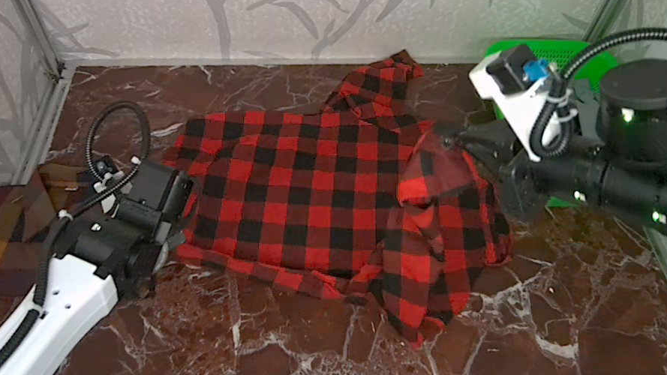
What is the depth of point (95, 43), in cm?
124.9
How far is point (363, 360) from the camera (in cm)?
84.3
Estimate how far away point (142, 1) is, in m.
1.162
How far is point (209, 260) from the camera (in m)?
0.827
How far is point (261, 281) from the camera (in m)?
0.843
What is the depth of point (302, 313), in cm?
89.3
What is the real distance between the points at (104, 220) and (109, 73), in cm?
74.3
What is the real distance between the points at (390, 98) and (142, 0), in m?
0.565
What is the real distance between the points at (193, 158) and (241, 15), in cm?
33.8
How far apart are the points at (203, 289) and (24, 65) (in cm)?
64.3
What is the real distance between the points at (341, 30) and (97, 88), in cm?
55.5
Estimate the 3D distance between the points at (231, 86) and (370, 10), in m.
0.345
